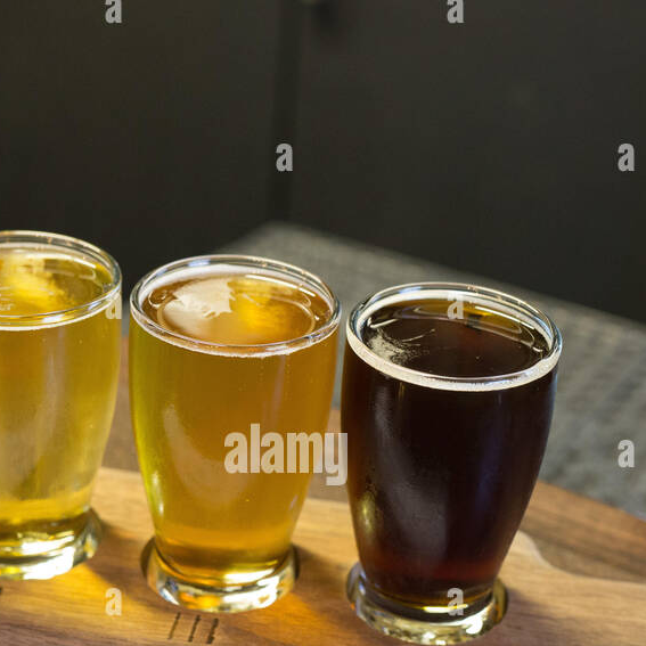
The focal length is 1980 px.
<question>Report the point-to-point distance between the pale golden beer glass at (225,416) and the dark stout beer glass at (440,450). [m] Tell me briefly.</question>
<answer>I'd say 0.058 metres.</answer>
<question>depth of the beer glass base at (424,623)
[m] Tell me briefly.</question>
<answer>It's roughly 0.558 metres from the lens.</answer>
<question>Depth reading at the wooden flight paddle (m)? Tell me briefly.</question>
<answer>It's 0.554 metres away.</answer>
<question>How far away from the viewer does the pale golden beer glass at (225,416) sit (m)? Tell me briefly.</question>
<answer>Estimated at 0.529 metres.</answer>
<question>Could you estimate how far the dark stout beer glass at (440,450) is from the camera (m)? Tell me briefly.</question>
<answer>Somewhere near 0.522 metres.</answer>
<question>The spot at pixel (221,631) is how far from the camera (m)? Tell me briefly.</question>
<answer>Maybe 0.556 metres.</answer>
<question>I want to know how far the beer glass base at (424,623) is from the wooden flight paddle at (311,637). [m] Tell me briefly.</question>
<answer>Straight line: 0.032 metres.</answer>
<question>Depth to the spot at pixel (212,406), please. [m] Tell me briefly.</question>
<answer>I'd say 0.528 metres.</answer>
